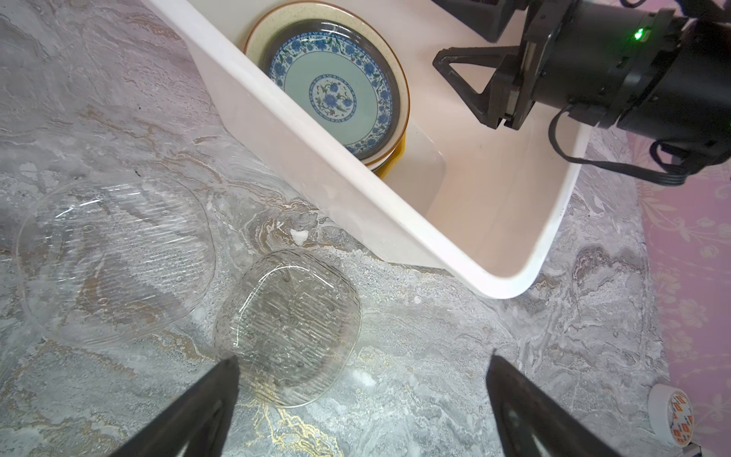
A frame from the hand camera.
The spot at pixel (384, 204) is 181 millimeters above the table.
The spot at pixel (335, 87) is 55 millimeters above the table.
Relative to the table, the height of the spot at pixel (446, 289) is 0 millimeters.
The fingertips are 221 millimeters off the table.
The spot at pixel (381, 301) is 0 millimeters above the table.
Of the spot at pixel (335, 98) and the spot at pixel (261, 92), the spot at pixel (261, 92) is higher.
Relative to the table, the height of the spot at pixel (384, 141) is 65 millimeters.
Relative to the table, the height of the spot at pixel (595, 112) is 223 millimeters.
